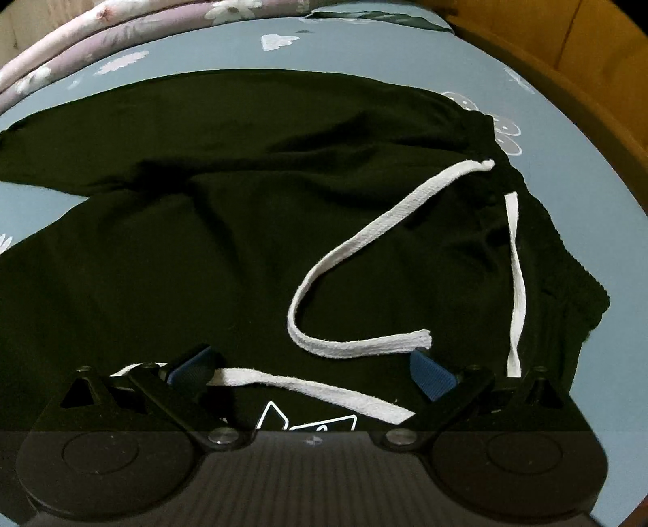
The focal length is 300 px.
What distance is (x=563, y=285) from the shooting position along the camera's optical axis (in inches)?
5.59

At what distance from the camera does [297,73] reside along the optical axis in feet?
1.01

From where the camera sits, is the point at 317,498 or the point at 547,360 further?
the point at 547,360

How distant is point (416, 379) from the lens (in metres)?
0.13

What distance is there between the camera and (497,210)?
0.17 m

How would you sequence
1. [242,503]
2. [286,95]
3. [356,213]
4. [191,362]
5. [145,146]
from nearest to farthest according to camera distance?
1. [242,503]
2. [191,362]
3. [356,213]
4. [145,146]
5. [286,95]

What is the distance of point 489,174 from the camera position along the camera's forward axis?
0.19m

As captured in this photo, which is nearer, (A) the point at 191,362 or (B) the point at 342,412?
(A) the point at 191,362

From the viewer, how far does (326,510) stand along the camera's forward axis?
3.7cm

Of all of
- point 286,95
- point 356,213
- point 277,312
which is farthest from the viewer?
point 286,95

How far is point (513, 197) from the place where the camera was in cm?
16.7

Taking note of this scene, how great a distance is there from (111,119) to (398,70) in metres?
0.41

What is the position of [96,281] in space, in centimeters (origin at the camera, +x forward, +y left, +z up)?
(15.7, 14.2, -0.2)

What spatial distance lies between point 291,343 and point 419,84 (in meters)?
0.39

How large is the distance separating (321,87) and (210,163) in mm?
175

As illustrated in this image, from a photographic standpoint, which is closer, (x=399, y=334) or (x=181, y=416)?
(x=181, y=416)

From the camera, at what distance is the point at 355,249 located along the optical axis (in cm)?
16.7

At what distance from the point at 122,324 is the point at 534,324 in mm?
232

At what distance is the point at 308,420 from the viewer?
129 millimetres

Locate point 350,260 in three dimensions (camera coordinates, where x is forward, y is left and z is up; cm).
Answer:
(16.6, -1.9, 1.0)

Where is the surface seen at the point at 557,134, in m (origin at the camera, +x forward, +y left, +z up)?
(0.306, -0.364, 0.217)

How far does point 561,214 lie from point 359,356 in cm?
24.3

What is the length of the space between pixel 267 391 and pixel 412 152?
0.640 ft
